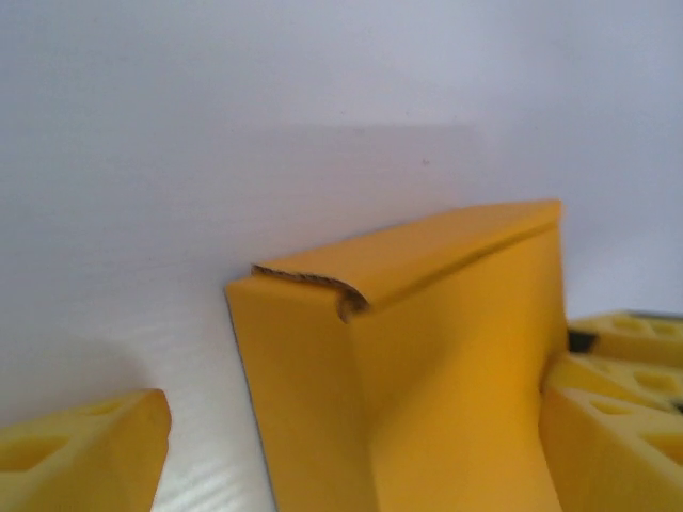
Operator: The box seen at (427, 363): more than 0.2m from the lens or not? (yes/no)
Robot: No
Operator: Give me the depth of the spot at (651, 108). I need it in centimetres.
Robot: 35.5cm
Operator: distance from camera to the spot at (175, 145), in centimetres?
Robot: 9.8cm
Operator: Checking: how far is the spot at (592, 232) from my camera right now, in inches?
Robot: 11.1in
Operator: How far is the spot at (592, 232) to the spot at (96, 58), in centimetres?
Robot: 29.7cm
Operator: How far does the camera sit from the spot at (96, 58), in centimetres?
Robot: 8.7cm
